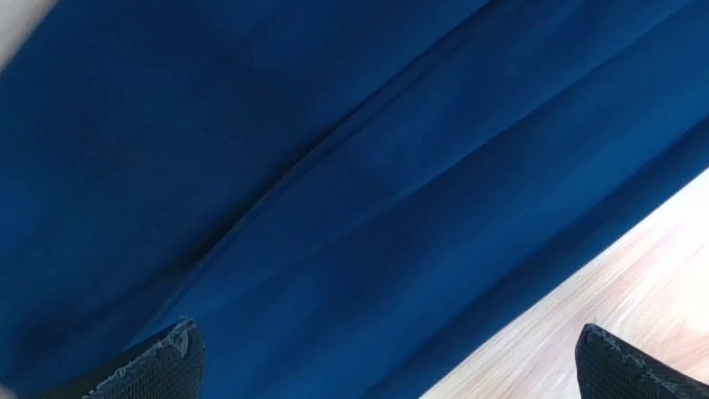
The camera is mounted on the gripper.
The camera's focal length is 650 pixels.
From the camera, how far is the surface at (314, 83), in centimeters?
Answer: 19.2
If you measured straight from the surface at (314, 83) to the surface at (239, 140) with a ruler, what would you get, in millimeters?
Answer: 28
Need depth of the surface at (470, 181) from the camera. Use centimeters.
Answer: 21.1
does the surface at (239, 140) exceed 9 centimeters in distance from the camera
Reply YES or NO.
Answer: YES.
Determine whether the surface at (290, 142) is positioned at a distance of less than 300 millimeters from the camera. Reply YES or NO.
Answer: YES.
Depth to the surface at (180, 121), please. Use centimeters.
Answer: 19.2
